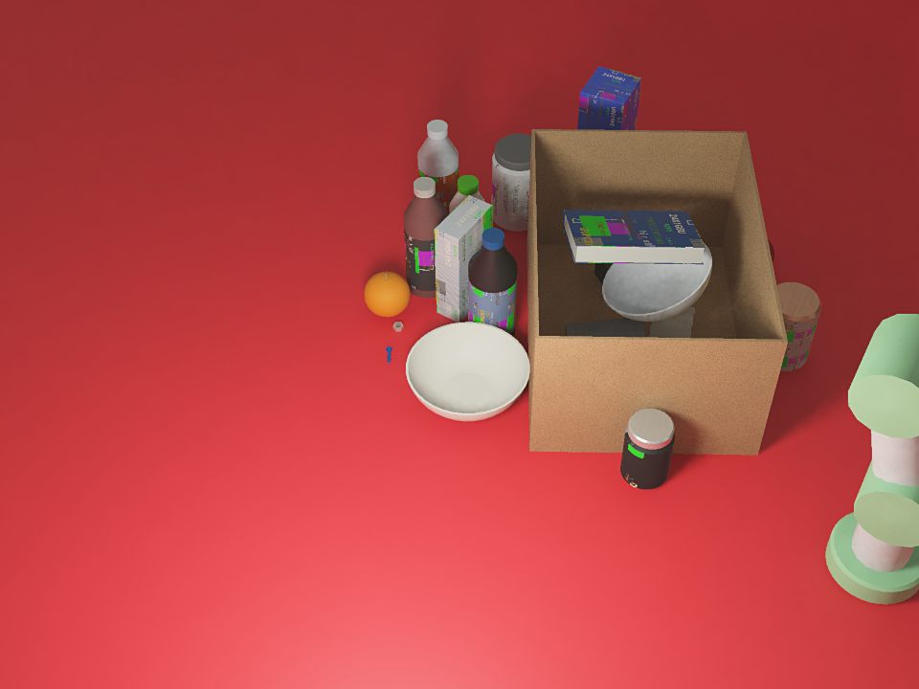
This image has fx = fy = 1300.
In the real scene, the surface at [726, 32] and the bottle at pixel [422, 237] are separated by 0.87 metres, point to point.
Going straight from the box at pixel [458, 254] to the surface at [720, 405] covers 0.41 metres.
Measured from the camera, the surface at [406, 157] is 2.13 metres away.
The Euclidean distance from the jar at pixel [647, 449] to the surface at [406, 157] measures 0.75 metres.
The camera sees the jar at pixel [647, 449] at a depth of 1.61 metres.
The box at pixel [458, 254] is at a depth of 1.77 metres.
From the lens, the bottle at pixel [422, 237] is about 1.82 metres away.
